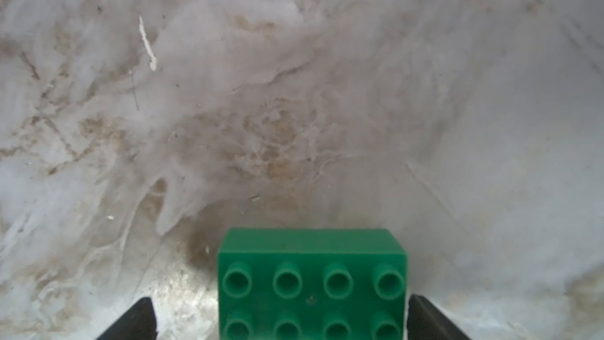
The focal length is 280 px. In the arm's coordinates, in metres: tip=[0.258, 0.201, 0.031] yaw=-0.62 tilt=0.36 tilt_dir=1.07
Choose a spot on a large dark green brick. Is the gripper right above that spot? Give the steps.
Large dark green brick: pixel (311, 289)
Where the gripper would land: (284, 312)
Error right in the picture ≈ 0.009 m
Error up in the picture ≈ 0.010 m
Picture right, in the arm's axes = (cos(yaw), sin(yaw)) = (cos(-0.62), sin(-0.62)) = (0.814, -0.581)
Picture up, in the arm's axes = (-sin(yaw), cos(yaw)) = (0.581, 0.814)
Move = error right * picture right + error up * picture up = 0.009 * (0.814, -0.581) + 0.010 * (0.581, 0.814) = (0.013, 0.003) m
Goal = tip + move = (0.258, 0.201) + (0.013, 0.003) = (0.271, 0.204) m
Distance to move = sqrt(0.013^2 + 0.003^2) = 0.013 m
Lined up (within 0.02 m)? 0.013 < 0.02, so yes
